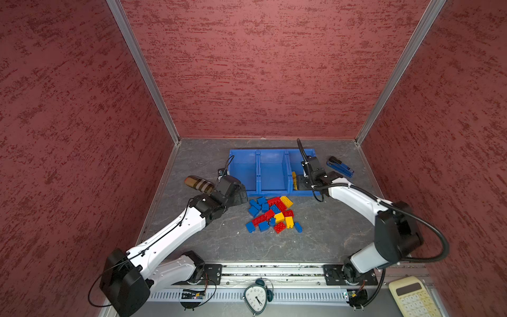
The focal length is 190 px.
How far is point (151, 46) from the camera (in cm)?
84.5
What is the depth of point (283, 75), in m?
0.929
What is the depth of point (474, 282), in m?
0.598
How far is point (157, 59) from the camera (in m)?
0.887
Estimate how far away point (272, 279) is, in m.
0.752
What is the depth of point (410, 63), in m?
0.856
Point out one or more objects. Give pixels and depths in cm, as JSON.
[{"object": "heart-shaped white clock", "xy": [256, 296], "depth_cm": 68.1}, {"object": "long red lego", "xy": [277, 201], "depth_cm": 94.0}, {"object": "blue lego brick", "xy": [250, 226], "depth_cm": 88.2}, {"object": "aluminium rail frame", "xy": [287, 289], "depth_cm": 73.8}, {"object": "red lego brick", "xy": [278, 228], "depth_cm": 86.4}, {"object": "plaid glasses case", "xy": [196, 182], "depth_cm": 99.0}]
